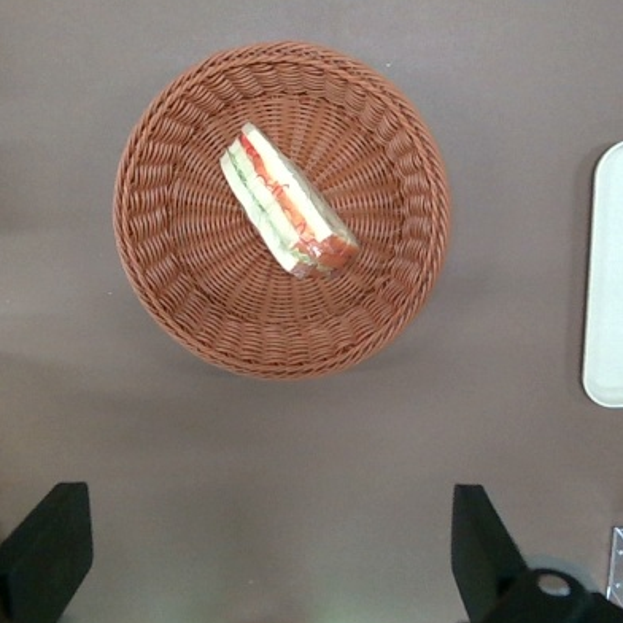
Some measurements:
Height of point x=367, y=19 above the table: 0 mm
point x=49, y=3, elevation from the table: 0 mm
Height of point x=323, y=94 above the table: 20 mm
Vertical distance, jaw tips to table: 442 mm
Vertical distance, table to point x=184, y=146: 16 mm
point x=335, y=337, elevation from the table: 33 mm
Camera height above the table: 589 mm
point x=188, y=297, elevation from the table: 24 mm
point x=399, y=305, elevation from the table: 47 mm
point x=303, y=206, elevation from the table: 113 mm
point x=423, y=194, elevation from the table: 44 mm
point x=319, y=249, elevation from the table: 129 mm
